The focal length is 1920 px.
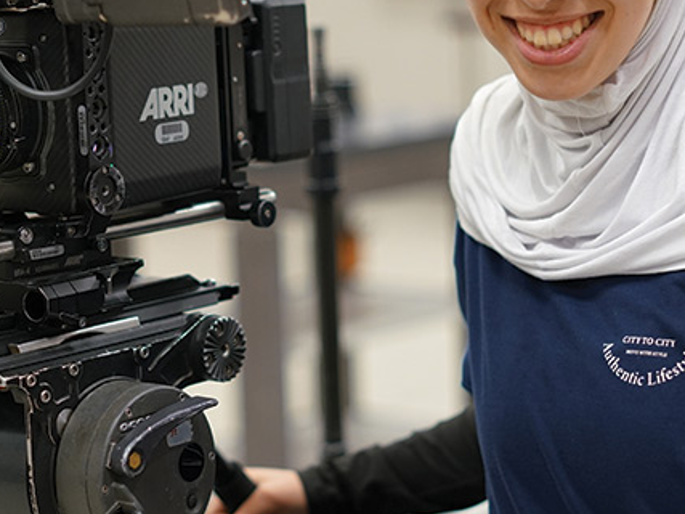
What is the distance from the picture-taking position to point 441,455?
180cm

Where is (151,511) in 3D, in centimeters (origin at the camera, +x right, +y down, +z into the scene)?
(-14, 19, 143)

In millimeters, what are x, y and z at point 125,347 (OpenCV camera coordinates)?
(-170, 71, 1501)

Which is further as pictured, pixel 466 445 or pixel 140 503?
pixel 466 445

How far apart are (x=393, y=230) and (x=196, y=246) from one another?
3.17ft

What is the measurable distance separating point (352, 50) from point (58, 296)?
773 cm

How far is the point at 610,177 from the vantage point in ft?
4.77

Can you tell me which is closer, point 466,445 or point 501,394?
point 501,394

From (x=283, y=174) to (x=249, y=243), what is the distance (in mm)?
193

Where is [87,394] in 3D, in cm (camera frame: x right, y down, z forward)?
(-19, 10, 146)

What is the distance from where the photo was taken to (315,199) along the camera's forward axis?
2808 millimetres

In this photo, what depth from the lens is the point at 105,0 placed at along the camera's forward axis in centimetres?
137

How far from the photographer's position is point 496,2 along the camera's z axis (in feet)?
4.74

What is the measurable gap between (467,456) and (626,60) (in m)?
0.48

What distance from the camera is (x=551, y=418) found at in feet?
4.77

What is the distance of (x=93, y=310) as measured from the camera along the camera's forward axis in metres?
1.51

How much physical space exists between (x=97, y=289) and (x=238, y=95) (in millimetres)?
215

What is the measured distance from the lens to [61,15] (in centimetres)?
140

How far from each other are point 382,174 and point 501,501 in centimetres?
345

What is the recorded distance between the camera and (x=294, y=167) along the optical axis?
464 centimetres
